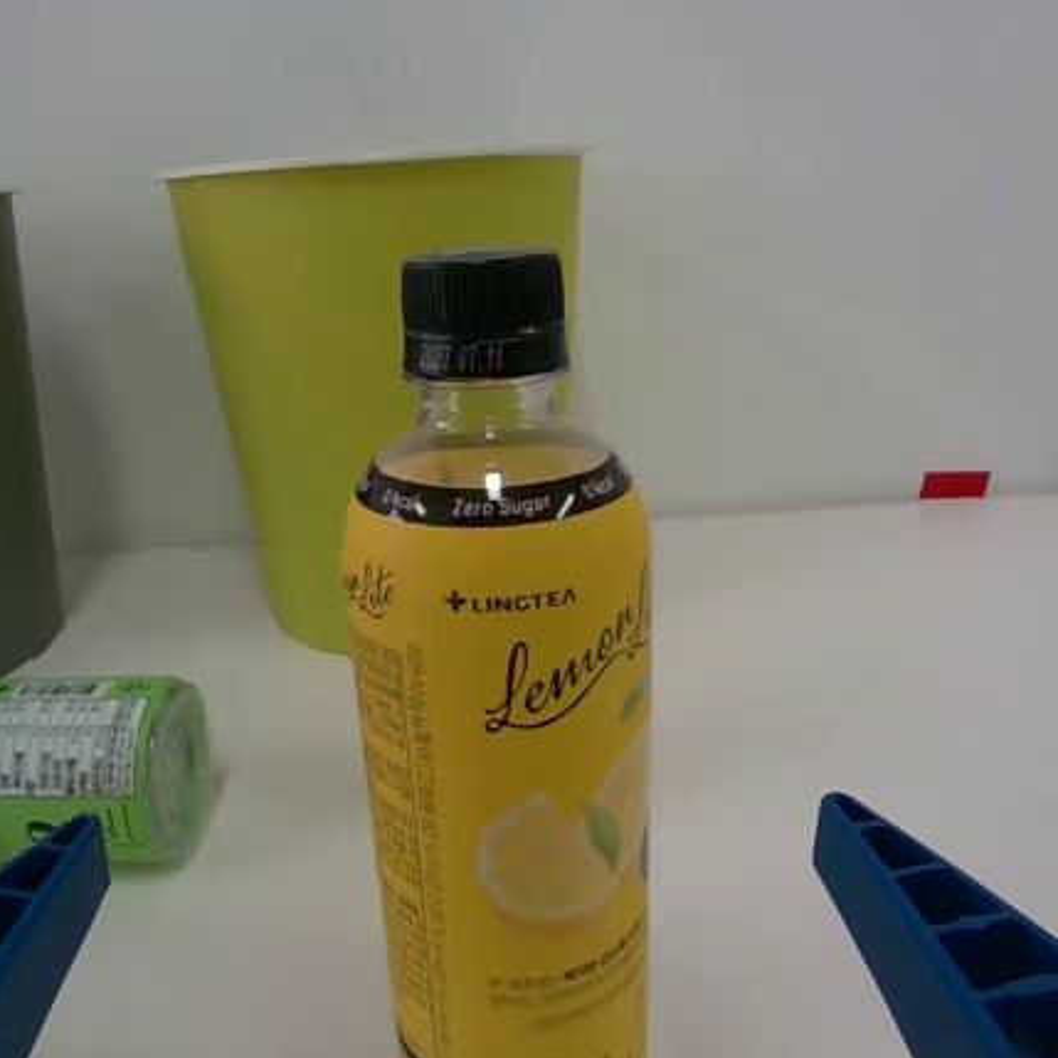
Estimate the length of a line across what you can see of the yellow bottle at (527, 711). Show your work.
True span ≈ 5.9 cm
Edge pixels: (358, 711), (649, 711)
Span in the image = 649 - 358 = 291 px
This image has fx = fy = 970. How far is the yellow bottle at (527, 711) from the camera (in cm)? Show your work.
Distance = focal length * true span / span in the image = 970 * 5.9 / 291 = 19.7 cm
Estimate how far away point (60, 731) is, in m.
0.318
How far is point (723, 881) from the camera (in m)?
0.320
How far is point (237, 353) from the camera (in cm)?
43.6
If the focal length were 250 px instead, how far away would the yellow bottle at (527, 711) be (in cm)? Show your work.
Distance = focal length * true span / span in the image = 250 * 5.9 / 291 = 5.1 cm
